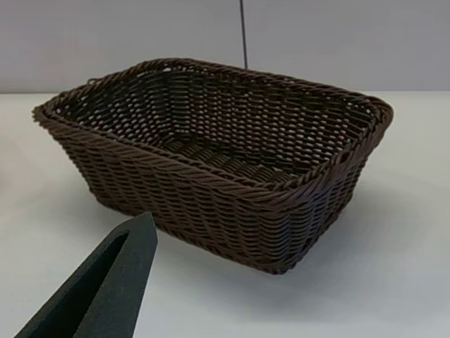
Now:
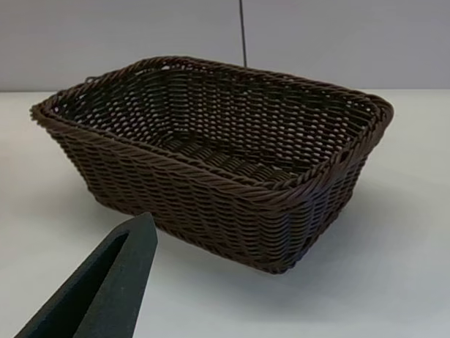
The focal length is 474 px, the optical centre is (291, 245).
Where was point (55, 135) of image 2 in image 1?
[58, 136]
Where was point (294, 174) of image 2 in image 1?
[294, 175]
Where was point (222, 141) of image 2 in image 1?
[222, 143]
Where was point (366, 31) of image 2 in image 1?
[366, 33]
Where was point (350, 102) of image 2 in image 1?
[350, 104]
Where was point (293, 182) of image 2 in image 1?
[294, 183]
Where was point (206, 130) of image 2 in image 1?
[207, 132]
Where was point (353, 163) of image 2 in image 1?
[353, 164]
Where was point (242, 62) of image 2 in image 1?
[243, 62]
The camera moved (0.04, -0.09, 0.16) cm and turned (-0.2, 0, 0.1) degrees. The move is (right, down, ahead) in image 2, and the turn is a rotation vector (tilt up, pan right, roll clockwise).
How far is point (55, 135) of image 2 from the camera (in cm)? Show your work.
In image 1: (58, 136)
Lens distortion: small
Corrected for the turn = (58, 136) rotated by (0.2, 0, -0.1) degrees = (58, 135)
Parallax in x = 58 - 55 = 3 px, too small to triangulate
Depth by eye ≈ 42.0 cm
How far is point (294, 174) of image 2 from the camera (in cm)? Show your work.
In image 1: (294, 175)
Lens distortion: small
Corrected for the turn = (294, 175) rotated by (0.2, 0, -0.1) degrees = (294, 173)
Parallax in y = 173 - 174 = -1 px, too small to triangulate
Depth by eye ≈ 51.7 cm
